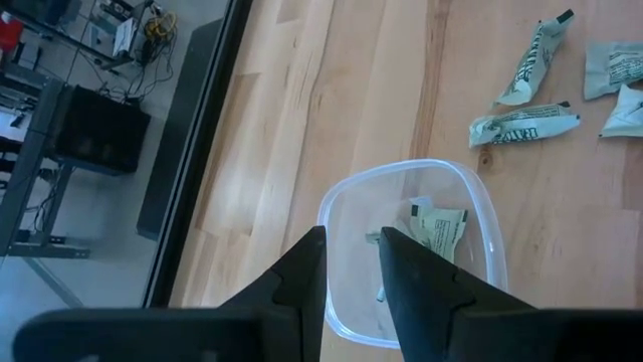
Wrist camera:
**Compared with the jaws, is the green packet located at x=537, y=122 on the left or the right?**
right

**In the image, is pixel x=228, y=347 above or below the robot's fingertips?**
below

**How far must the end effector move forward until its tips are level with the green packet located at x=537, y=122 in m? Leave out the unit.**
0.074

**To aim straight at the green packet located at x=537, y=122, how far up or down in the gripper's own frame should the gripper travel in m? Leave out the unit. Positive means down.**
-0.028

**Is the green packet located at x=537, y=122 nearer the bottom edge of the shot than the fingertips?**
no

